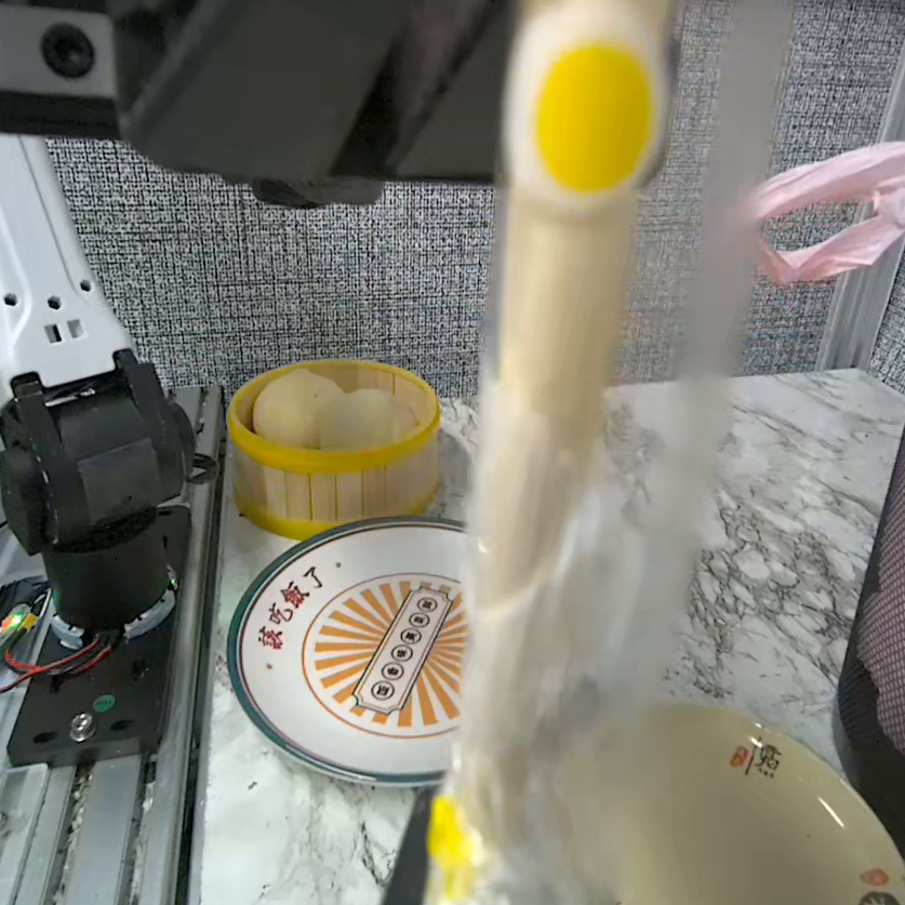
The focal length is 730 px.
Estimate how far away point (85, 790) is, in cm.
35.8
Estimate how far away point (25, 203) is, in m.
0.361
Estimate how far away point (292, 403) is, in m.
0.582
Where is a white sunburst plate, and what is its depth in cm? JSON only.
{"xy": [347, 637], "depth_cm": 44.7}
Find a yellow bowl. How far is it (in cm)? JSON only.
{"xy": [304, 492], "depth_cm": 51.8}
